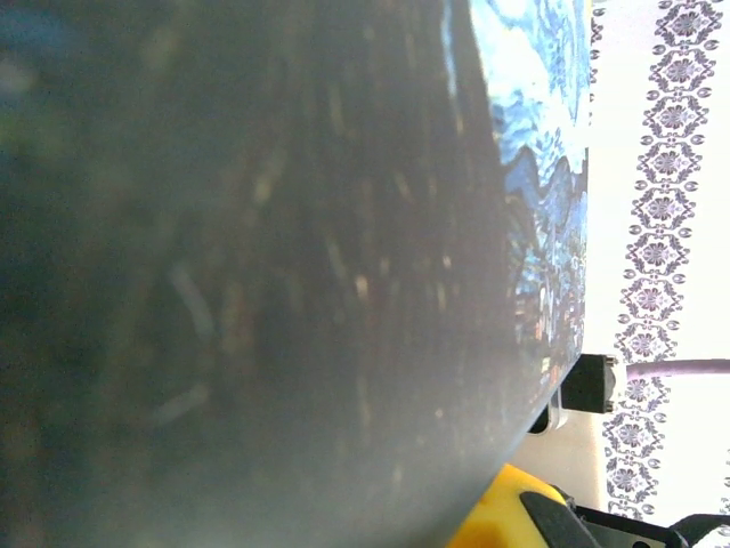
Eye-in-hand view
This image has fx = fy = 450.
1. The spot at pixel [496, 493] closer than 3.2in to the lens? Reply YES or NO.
YES
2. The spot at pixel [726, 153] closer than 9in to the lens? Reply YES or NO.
NO
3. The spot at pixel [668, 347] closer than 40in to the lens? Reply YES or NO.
YES
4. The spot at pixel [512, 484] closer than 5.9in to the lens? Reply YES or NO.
YES
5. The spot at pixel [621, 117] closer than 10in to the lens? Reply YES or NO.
NO
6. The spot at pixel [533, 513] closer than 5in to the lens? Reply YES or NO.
YES
